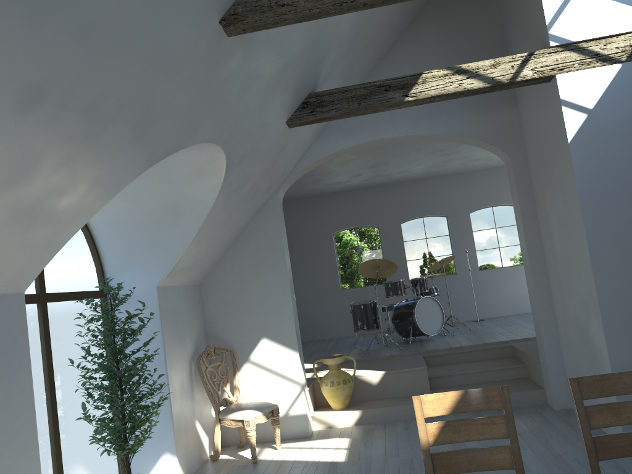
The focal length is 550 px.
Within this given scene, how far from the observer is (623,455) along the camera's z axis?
99.6 inches

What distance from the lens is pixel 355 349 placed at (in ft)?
28.8

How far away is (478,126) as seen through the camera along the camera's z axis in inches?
234

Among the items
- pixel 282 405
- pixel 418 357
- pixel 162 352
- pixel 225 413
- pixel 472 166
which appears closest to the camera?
pixel 162 352

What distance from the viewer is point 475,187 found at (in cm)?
1096

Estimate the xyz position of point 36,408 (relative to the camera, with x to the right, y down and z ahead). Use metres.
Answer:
(-2.02, 1.24, 3.95)

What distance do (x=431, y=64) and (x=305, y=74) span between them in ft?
6.97

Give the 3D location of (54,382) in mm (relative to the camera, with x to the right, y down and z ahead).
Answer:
(-1996, 1107, 4170)

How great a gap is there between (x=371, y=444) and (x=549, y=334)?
217 cm

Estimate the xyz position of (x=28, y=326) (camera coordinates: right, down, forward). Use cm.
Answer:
(-210, 65, 400)

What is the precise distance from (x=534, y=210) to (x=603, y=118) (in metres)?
1.44

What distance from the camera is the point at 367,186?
1112cm

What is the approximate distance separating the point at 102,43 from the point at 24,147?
57 cm

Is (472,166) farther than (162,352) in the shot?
Yes

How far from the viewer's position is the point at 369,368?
701cm

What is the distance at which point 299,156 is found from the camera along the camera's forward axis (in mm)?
6018

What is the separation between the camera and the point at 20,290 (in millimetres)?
3157

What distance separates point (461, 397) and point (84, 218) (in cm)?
232

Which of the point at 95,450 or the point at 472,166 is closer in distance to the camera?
the point at 95,450

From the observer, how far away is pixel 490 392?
2.67 metres

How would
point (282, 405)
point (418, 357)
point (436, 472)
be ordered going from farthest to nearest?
point (418, 357), point (282, 405), point (436, 472)

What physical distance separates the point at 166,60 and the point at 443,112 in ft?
12.7
